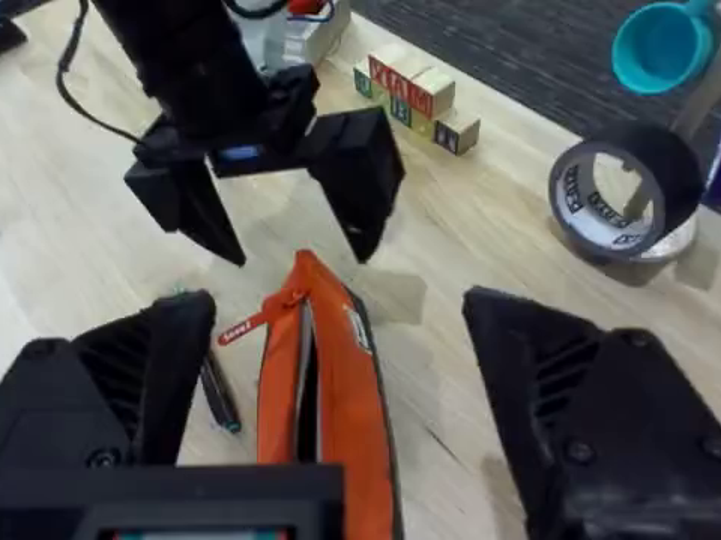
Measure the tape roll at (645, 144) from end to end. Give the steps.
Actual span ≈ 8.6 cm
Opposite edges: (596, 135), (657, 242)
Span in the image = √((657 − 596)² + (242 − 135)²) = 123 px
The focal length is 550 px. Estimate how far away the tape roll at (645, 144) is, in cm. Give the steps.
Depth = focal length × actual span ÷ span in the image = 550 × 8.6 ÷ 123 = 38.5 cm
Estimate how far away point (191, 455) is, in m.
0.395
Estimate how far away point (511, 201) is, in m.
0.496
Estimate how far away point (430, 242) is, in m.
0.480
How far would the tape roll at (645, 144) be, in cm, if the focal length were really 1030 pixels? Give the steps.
Depth = focal length × actual span ÷ span in the image = 1030 × 8.6 ÷ 123 = 72.0 cm
